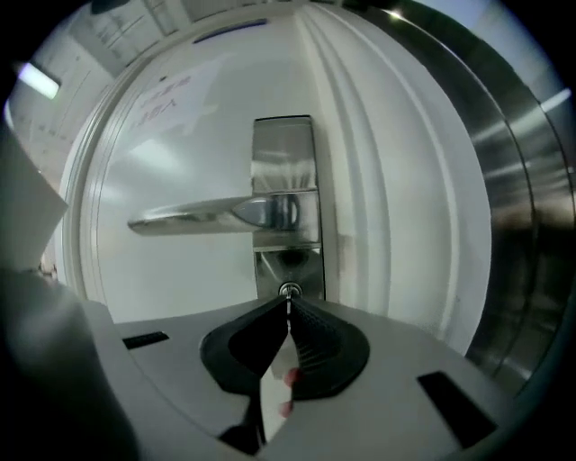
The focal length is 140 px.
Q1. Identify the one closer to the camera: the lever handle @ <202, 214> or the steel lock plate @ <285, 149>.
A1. lever handle

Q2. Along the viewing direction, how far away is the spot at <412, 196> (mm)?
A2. 90

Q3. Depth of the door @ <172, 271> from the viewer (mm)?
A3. 139

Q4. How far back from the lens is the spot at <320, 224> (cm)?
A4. 12.5

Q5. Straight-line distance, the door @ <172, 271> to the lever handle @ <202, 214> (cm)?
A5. 13.8

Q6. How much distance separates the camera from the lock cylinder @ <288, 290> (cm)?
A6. 12.3

